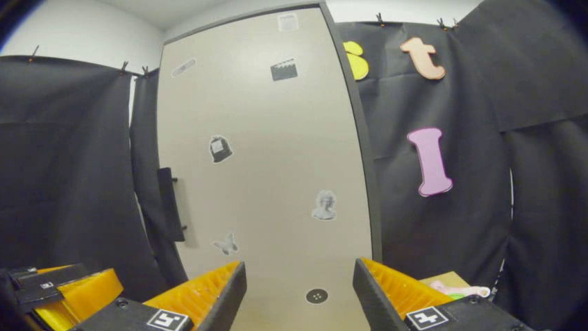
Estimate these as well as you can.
**Question:** Less than 50 centimeters from the camera: is that where pixel (286, 248) is? Reply YES or NO.
**Answer:** YES

**Question:** Less than 10 centimeters from the camera: is that where the cabinet door near (271, 187) is? Reply YES or NO.
**Answer:** NO

**Question:** Less than 38 centimeters from the camera: is that where pixel (350, 167) is? Reply YES or NO.
**Answer:** YES

**Question:** Less than 18 centimeters from the camera: is that where pixel (314, 189) is? Reply YES or NO.
**Answer:** NO

**Question:** Less than 50 centimeters from the camera: is that where pixel (348, 284) is? Reply YES or NO.
**Answer:** YES

**Question:** Less than 41 centimeters from the camera: is that where pixel (343, 300) is? Reply YES or NO.
**Answer:** YES

**Question:** Quick sanity check: pixel (384, 167) more than 200 centimeters out from the camera? Reply YES or NO.
**Answer:** NO

**Question:** What's the range from the camera to pixel (191, 200), in cm? Leave out the unit.
**Answer:** 30.6

